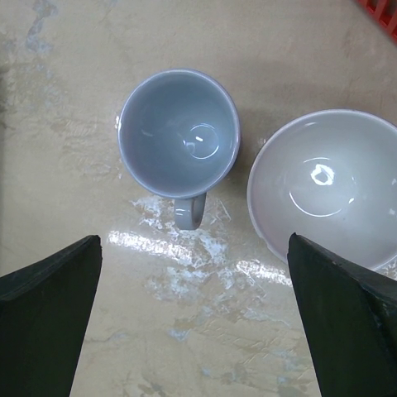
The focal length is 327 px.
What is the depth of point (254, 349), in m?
0.318
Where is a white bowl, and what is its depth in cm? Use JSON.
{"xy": [339, 190], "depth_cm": 27.4}
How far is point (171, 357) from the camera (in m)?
0.341
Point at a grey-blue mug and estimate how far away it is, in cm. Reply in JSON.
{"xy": [178, 136], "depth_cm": 28.4}
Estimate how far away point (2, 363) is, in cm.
7.5
